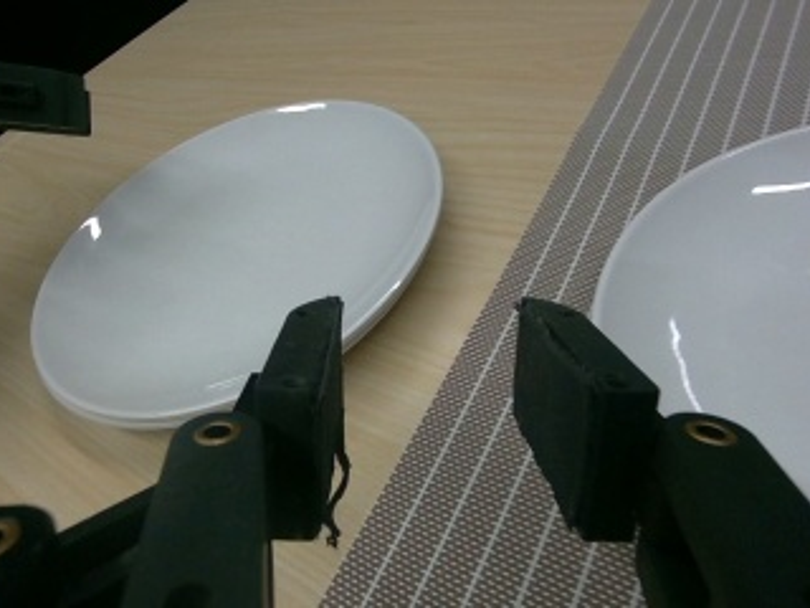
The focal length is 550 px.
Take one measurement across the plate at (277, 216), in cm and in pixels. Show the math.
Real size ≈ 19.5 cm
Opposite edges: (35, 358), (435, 162)
Apparent size = √((435 − 35)² + (358 − 162)²) = 445 px
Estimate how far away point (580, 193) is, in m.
0.241
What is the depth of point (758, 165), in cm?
20.1
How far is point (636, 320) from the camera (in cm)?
18.1
